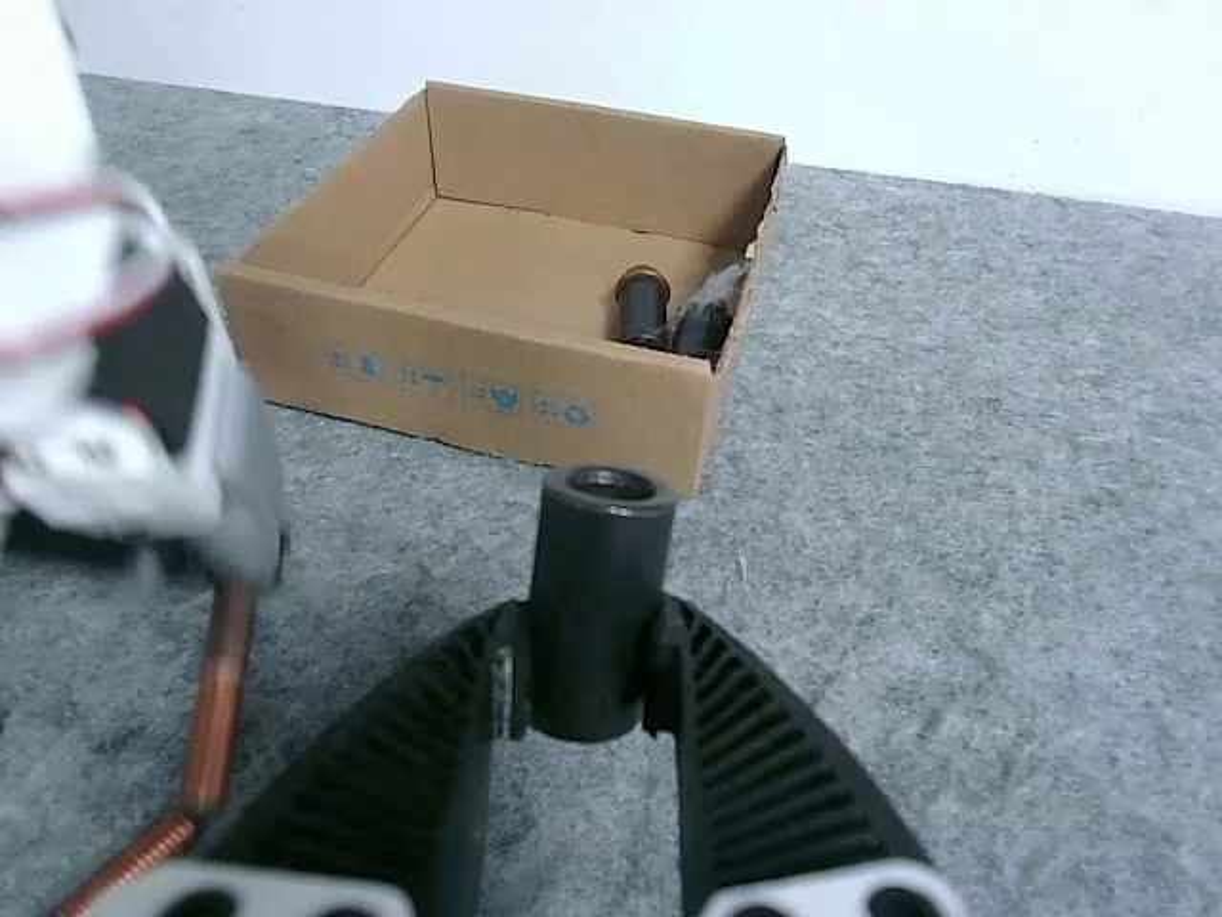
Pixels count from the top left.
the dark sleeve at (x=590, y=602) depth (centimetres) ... 11
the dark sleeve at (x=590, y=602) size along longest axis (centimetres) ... 4
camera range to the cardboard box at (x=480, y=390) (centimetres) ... 26
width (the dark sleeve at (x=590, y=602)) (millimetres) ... 17
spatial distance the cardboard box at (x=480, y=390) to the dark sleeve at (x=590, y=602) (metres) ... 0.16
